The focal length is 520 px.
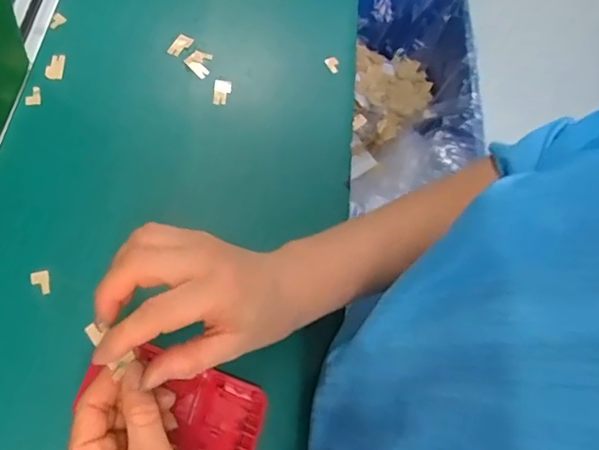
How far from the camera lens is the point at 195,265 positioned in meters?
0.288

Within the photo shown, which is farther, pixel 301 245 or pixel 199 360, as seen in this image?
pixel 301 245

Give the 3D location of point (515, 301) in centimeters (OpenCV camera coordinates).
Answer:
(9.4, 3.3, 27.8)

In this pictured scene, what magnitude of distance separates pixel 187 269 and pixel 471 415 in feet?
0.484

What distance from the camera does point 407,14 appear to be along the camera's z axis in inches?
33.13

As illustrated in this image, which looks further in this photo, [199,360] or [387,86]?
[387,86]

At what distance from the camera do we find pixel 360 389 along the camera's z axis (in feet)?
1.051

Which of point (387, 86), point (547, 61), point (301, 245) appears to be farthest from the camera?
point (547, 61)

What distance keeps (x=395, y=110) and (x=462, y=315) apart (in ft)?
1.882

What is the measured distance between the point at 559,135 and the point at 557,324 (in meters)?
0.160

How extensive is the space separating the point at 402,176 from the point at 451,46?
0.233 meters

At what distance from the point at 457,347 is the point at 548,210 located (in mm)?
77

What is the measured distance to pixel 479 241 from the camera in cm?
28.8

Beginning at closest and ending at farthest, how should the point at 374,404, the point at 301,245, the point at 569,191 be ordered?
the point at 569,191, the point at 374,404, the point at 301,245

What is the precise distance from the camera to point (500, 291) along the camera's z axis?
283mm

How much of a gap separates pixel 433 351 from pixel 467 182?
153mm

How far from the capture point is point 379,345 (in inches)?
12.54

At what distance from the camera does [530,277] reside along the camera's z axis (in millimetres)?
276

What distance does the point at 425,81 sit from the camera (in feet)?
2.800

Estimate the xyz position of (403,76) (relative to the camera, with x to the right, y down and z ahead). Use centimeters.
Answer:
(15.3, -23.7, 86.3)

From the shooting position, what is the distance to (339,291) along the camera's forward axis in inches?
13.51

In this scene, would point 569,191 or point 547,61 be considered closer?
point 569,191

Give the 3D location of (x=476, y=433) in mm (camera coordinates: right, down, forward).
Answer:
(72, 89, 264)
